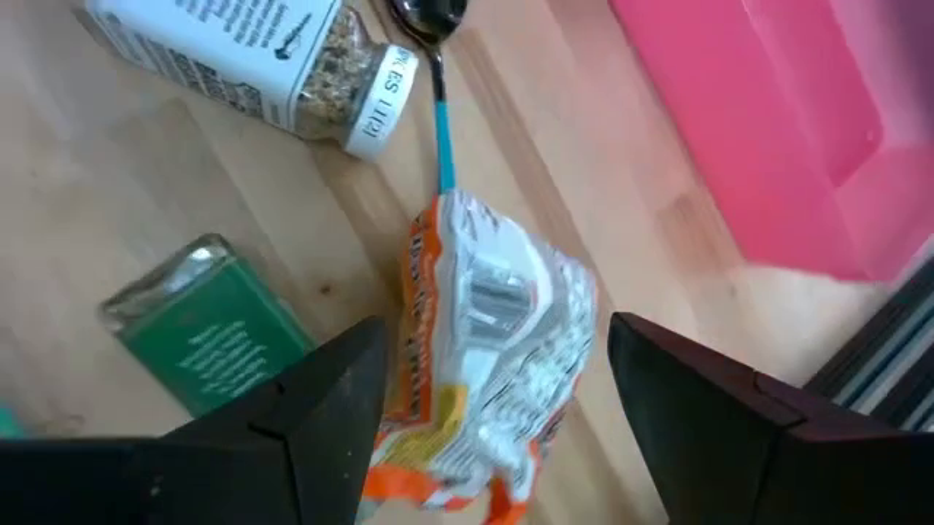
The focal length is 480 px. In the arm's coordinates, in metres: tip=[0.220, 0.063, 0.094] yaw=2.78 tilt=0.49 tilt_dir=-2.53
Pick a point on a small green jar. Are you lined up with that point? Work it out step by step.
Small green jar: at (196, 343)
Spot straight below the gripper: (464, 325)
Offset right in the picture ≈ -0.080 m
Offset up in the picture ≈ -0.007 m
Picture right, in the arm's axes = (cos(yaw), sin(yaw)) = (cos(2.78), sin(2.78)) = (-0.935, 0.354)
Picture up, in the arm's axes = (-sin(yaw), cos(yaw)) = (-0.354, -0.935)
Move = offset right * picture right + offset up * picture up = -0.080 * (-0.935, 0.354) + (-0.007) * (-0.354, -0.935) = (0.077, -0.022) m
Target = tip + move = (0.220, 0.063) + (0.077, -0.022) = (0.297, 0.041) m
Distance to move = sqrt(0.077^2 + (-0.022)^2) = 0.080 m
Lined up (within 0.02 m)? 0.080 >= 0.02, so no
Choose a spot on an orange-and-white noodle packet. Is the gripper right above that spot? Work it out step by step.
Orange-and-white noodle packet: at (489, 358)
Spot straight below the gripper: (464, 325)
Offset right in the picture ≈ 0.008 m
Offset up in the picture ≈ -0.011 m
Picture right, in the arm's axes = (cos(yaw), sin(yaw)) = (cos(2.78), sin(2.78)) = (-0.935, 0.354)
Picture up, in the arm's axes = (-sin(yaw), cos(yaw)) = (-0.354, -0.935)
Move = offset right * picture right + offset up * picture up = 0.008 * (-0.935, 0.354) + (-0.011) * (-0.354, -0.935) = (-0.004, 0.013) m
Target = tip + move = (0.220, 0.063) + (-0.004, 0.013) = (0.216, 0.076) m
Distance to move = sqrt((-0.004)^2 + 0.013^2) = 0.014 m
Lined up (within 0.02 m)? 0.014 < 0.02, so yes
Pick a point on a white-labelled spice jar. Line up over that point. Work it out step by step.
White-labelled spice jar: at (254, 66)
Spot straight below the gripper: (464, 325)
Offset right in the picture ≈ -0.065 m
Offset up in the picture ≈ 0.084 m
Picture right, in the arm's axes = (cos(yaw), sin(yaw)) = (cos(2.78), sin(2.78)) = (-0.935, 0.354)
Picture up, in the arm's axes = (-sin(yaw), cos(yaw)) = (-0.354, -0.935)
Move = offset right * picture right + offset up * picture up = -0.065 * (-0.935, 0.354) + 0.084 * (-0.354, -0.935) = (0.031, -0.102) m
Target = tip + move = (0.220, 0.063) + (0.031, -0.102) = (0.251, -0.039) m
Distance to move = sqrt(0.031^2 + (-0.102)^2) = 0.107 m
Lined up before moving (within 0.02 m)? 0.107 >= 0.02, so no
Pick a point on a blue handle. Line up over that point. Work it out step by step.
Blue handle: at (445, 149)
Spot straight below the gripper: (464, 325)
Offset right in the picture ≈ 0.012 m (measured in the arm's xy plane; from this camera angle, the point appears left of the landing spot)
Offset up in the picture ≈ 0.073 m
Picture right, in the arm's axes = (cos(yaw), sin(yaw)) = (cos(2.78), sin(2.78)) = (-0.935, 0.354)
Picture up, in the arm's axes = (-sin(yaw), cos(yaw)) = (-0.354, -0.935)
Move = offset right * picture right + offset up * picture up = 0.012 * (-0.935, 0.354) + 0.073 * (-0.354, -0.935) = (-0.037, -0.064) m
Target = tip + move = (0.220, 0.063) + (-0.037, -0.064) = (0.183, -0.001) m
Distance to move = sqrt((-0.037)^2 + (-0.064)^2) = 0.074 m
Lined up before moving (within 0.02 m)? 0.074 >= 0.02, so no
